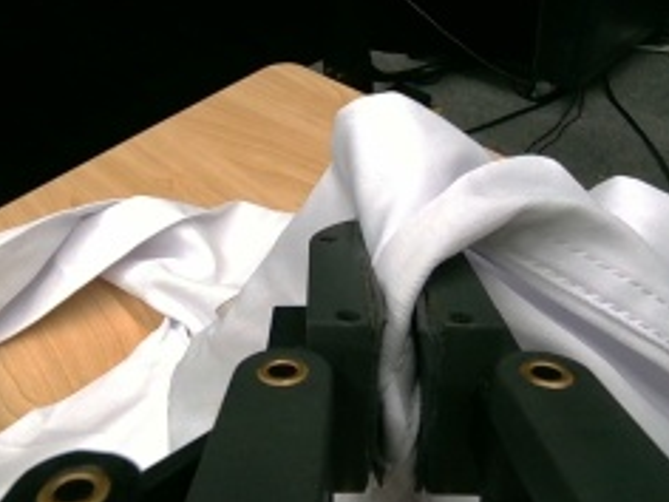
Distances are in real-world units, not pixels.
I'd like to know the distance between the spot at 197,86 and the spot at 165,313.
I'd say 95.0 cm.

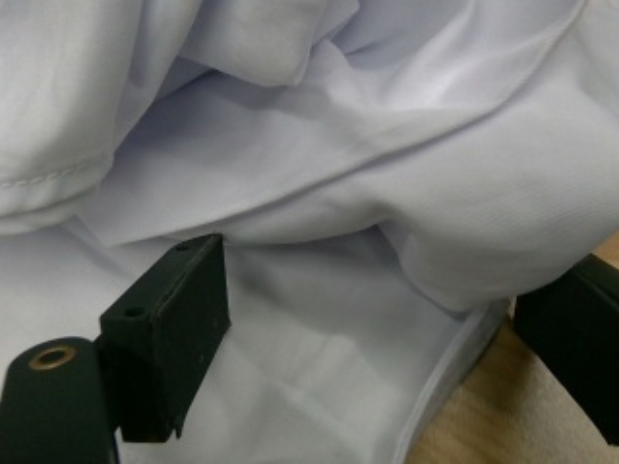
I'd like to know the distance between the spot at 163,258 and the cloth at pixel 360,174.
I'd say 4.1 cm.

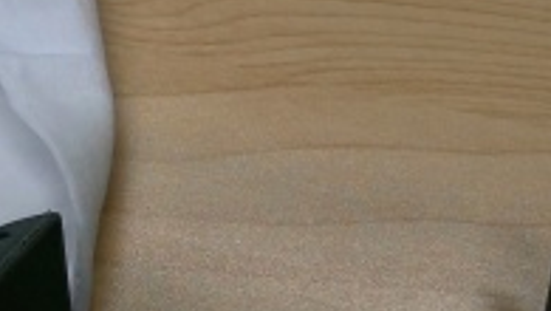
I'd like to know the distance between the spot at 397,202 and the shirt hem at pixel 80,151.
I'd say 5.9 cm.

